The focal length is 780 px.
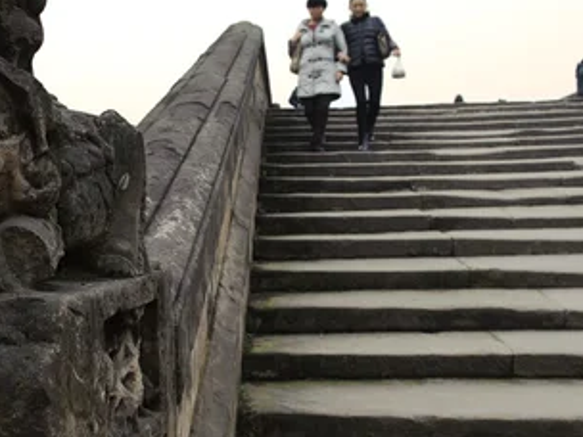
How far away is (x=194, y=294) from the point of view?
2.28 m

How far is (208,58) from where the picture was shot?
20.6 ft

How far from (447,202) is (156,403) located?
426 cm

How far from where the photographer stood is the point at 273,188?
569 cm

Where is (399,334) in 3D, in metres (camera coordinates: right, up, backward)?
(0.51, -0.55, -3.70)

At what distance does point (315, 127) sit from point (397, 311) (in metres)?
3.45

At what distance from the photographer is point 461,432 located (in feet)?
9.38

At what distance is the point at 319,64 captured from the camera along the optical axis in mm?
6727

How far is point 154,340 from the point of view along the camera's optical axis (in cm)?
157

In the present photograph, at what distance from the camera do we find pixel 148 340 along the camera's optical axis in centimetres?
156

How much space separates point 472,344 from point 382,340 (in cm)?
39

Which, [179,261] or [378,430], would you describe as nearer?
[179,261]

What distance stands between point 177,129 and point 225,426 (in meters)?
1.70

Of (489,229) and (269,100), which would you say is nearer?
(489,229)

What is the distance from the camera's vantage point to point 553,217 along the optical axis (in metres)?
5.23

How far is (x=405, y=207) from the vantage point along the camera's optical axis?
548cm

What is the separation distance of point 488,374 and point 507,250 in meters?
1.57

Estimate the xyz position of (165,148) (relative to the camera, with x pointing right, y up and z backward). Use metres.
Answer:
(-0.53, 0.29, -3.26)

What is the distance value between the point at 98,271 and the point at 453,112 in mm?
8621

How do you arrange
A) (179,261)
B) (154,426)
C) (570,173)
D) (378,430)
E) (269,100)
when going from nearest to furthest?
(154,426) → (179,261) → (378,430) → (570,173) → (269,100)

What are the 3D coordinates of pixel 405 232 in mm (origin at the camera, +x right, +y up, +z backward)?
(701, -95, -4932)

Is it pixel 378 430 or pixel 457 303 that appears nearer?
pixel 378 430

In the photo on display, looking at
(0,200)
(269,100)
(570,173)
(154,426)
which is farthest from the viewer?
(269,100)
